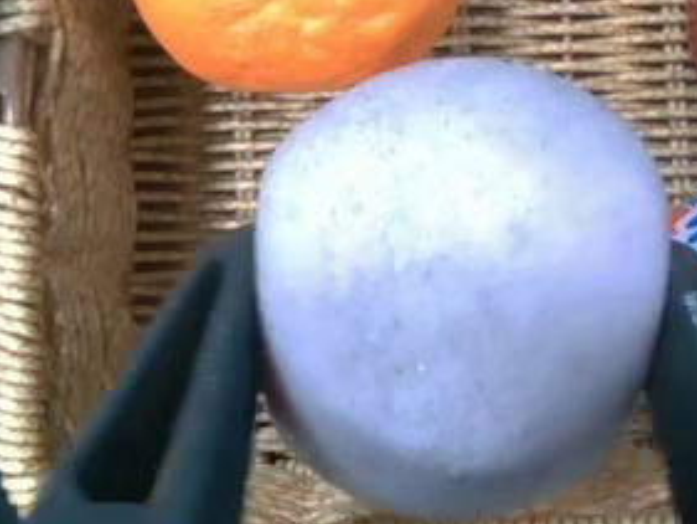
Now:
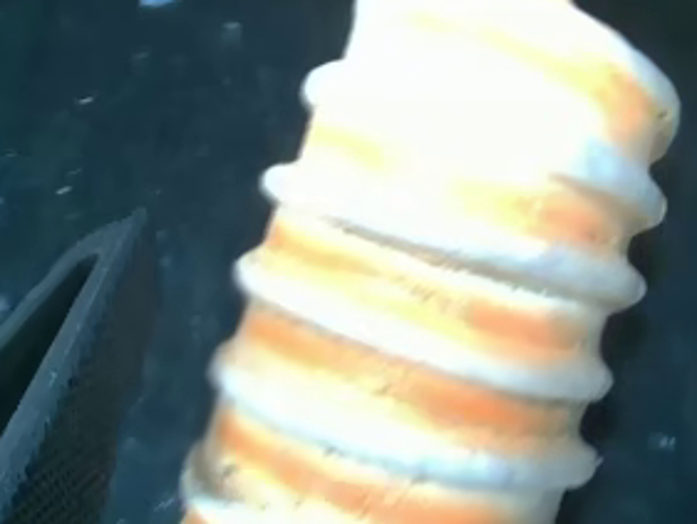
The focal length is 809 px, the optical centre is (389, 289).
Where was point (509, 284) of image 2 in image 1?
out of view
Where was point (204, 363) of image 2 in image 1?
out of view
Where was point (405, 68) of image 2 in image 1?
out of view
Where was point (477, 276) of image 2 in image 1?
out of view
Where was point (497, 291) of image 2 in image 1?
out of view
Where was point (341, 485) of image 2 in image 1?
out of view
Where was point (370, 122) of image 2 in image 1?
out of view
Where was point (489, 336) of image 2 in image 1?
out of view
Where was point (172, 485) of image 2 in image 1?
out of view
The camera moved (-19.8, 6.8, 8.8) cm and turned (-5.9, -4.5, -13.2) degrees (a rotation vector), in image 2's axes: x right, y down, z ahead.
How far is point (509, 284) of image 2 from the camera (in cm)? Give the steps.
Match in image 1: out of view, so can't triangulate
Estimated depth: about 11.3 cm
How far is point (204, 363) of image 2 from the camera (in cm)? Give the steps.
Match in image 1: out of view, so can't triangulate
Estimated depth: about 15.3 cm
